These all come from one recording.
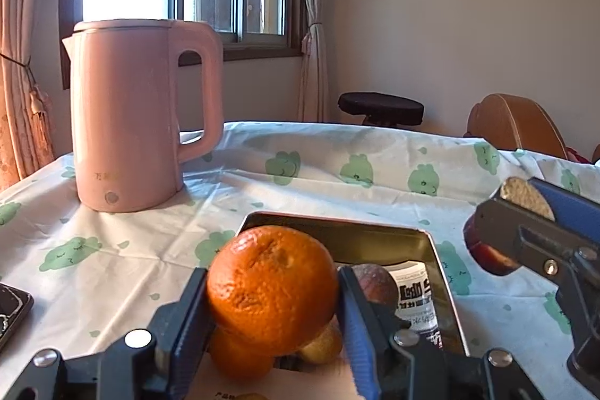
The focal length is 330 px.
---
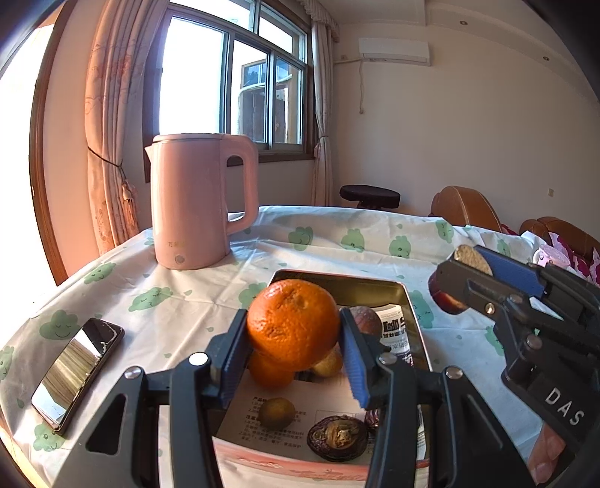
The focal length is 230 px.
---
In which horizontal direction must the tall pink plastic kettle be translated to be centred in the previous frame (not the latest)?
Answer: right
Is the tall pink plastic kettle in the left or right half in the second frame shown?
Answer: left
